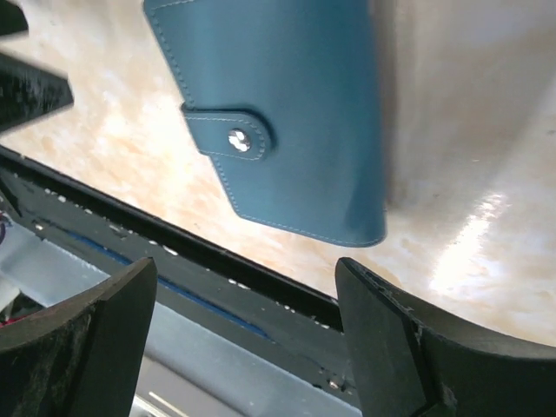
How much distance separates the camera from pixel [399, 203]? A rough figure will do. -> 0.16 meters
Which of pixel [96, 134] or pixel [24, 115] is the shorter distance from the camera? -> pixel [24, 115]
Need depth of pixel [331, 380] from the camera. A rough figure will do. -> 0.31 meters
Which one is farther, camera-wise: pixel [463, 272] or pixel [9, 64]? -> pixel [463, 272]
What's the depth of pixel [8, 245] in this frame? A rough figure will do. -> 0.57 meters
